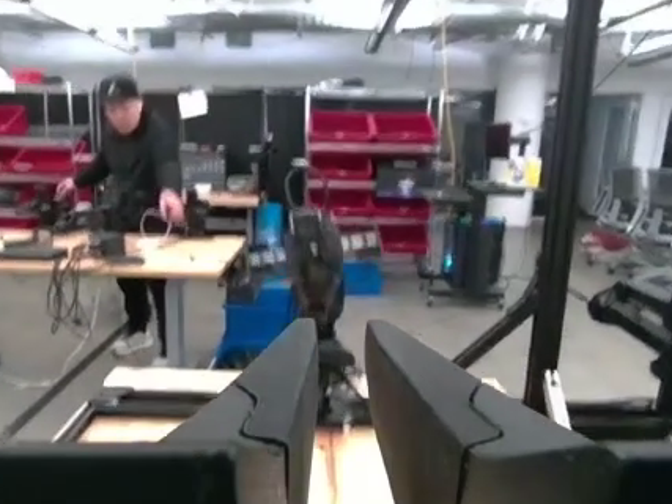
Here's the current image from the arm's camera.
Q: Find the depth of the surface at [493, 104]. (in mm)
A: 3991 millimeters or so.
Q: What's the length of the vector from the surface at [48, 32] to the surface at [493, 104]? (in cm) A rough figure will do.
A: Roughly 349 centimeters in a straight line.
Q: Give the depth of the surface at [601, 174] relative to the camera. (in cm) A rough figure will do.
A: The depth is 413 centimeters.
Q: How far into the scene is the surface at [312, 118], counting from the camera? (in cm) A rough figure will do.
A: It's 356 centimeters away.
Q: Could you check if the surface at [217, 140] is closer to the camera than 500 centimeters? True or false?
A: true
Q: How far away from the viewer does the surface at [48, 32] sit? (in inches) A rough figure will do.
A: The surface at [48, 32] sits about 149 inches away.
